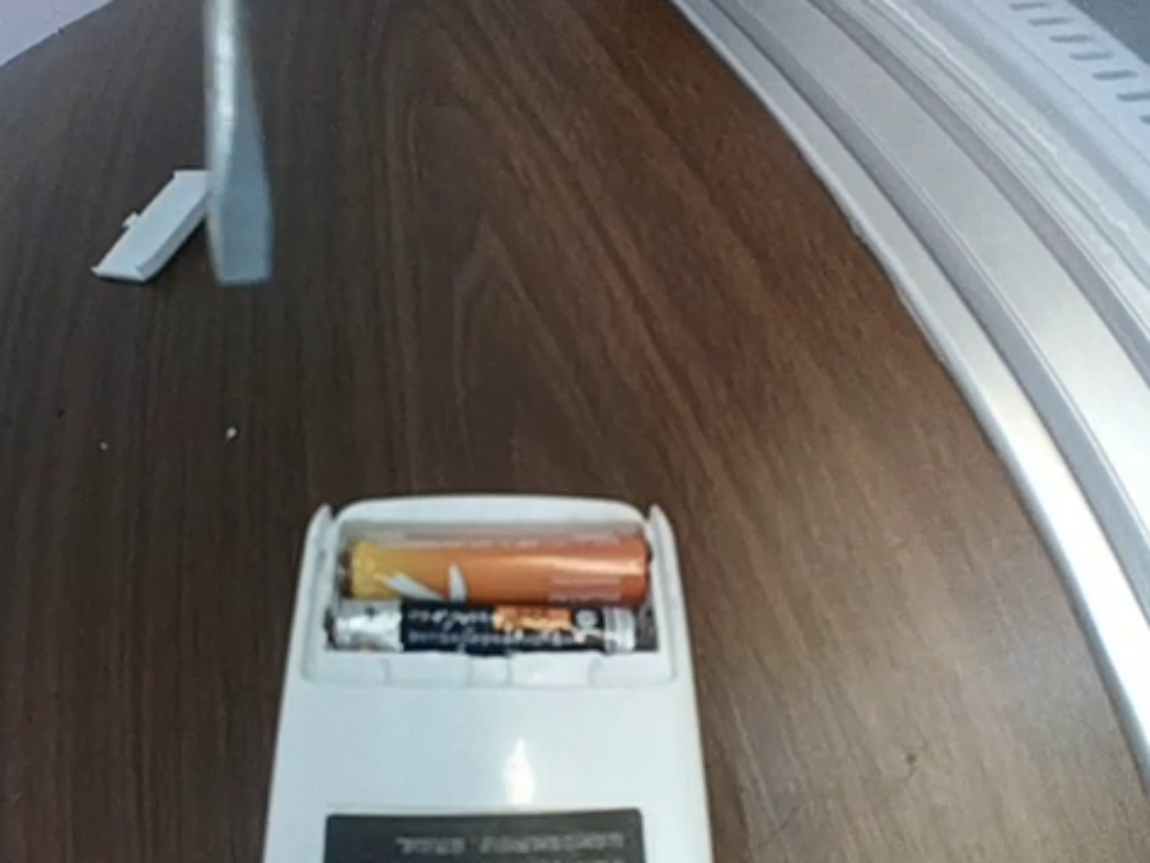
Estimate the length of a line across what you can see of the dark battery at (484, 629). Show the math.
Real span ≈ 4.2 cm
Opposite edges: (331, 624), (635, 634)
Span in the image = √((635 - 331)² + (634 - 624)²) = 304 px
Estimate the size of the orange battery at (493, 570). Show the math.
Real span ≈ 4.2 cm
Opposite edges: (351, 570), (647, 570)
Span in the image = 647 - 351 = 296 px
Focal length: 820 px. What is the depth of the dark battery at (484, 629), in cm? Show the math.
Distance = focal length × real span / span in the image = 820 × 4.2 / 304 = 11.3 cm
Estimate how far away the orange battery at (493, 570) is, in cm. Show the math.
Distance = focal length × real span / span in the image = 820 × 4.2 / 296 = 11.6 cm
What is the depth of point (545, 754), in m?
0.094
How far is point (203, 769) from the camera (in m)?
0.147
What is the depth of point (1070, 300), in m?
0.141
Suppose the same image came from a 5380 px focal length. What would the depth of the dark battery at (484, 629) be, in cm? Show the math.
Distance = focal length × real span / span in the image = 5380 × 4.2 / 304 = 74.3 cm
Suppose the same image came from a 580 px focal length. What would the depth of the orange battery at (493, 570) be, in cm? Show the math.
Distance = focal length × real span / span in the image = 580 × 4.2 / 296 = 8.2 cm
